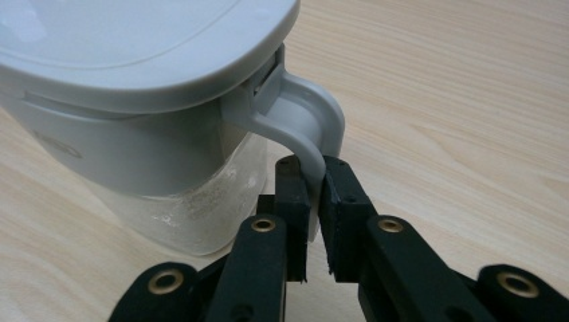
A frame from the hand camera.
How far into the scene is the point at [513, 176], counting from the camera in centimetres? Reply in plain English.
Somewhere near 18.7 centimetres.

Depth-wise, the point at [415, 252] or the point at [160, 247]: which comes first? Reply in plain English.
That's the point at [415, 252].

Camera distance of the point at [352, 275] in centimetres? Reply in plain English.
About 7.9 centimetres.

distance from camera to the point at [65, 277] in centimetres? Reply in plain English.
Maybe 14.0 centimetres.

Need depth of the point at [289, 57] from the camera. In centimetres, please. Reply in plain English.
I'd estimate 24.5 centimetres.

I want to know how far the point at [340, 255] is from the camera. In centimetres, please. Reply in plain English.
Somewhere near 7.8 centimetres.

How far off is the point at [160, 247] from the point at [352, 275] in centimetres? Reply in plain English.
My estimate is 10.9 centimetres.

